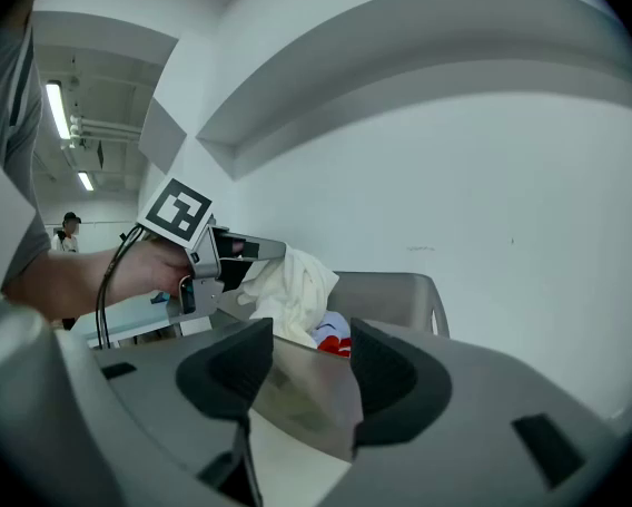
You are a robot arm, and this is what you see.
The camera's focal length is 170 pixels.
Which is further off, point <183, 223> or the basket at <389, 296>? Reply in plain English. -> That's the basket at <389, 296>.
For this photo, is point <264, 100> or point <389, 154> closer to the camera? Reply in plain English. -> Point <389, 154> is nearer.
What margin of depth does point <296, 156> have over point <402, 202>? Reply in plain English. -> 0.112m behind.
How far away does point <294, 243> sit from the point where this was shot? Reply in plain English. -> 0.446m.
How far away does point <326, 168> sit from the point where this was shot? Reply in plain English. -> I'd estimate 0.364m.
